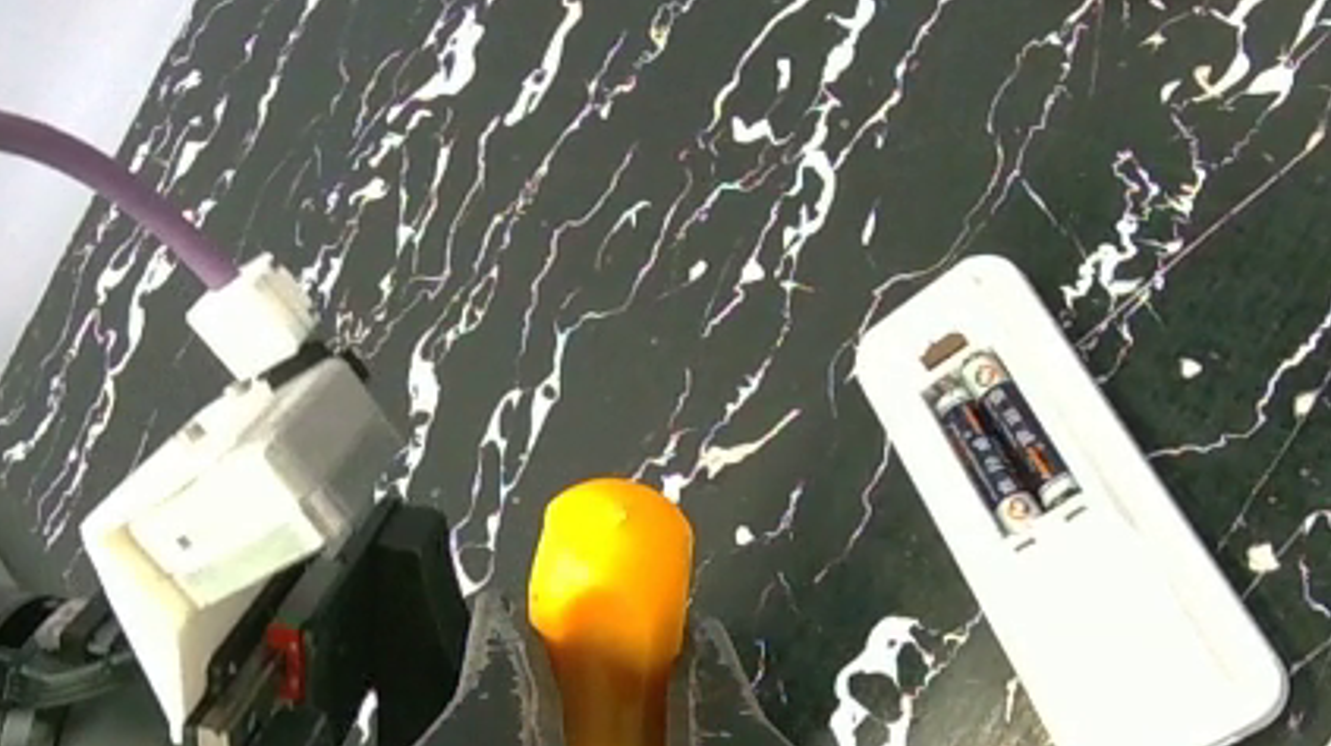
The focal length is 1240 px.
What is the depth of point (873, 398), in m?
0.320
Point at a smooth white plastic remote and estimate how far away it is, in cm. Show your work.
Position in the image: (1146, 668)
Opposite edges: (973, 587), (1149, 470)
Apparent size = √((1149 − 973)² + (587 − 470)²) = 211 px
True size ≈ 4.7 cm
Depth = focal length × true size / apparent size = 1240 × 4.7 / 211 = 27.6 cm
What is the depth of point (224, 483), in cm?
22.2
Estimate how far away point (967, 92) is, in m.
0.346
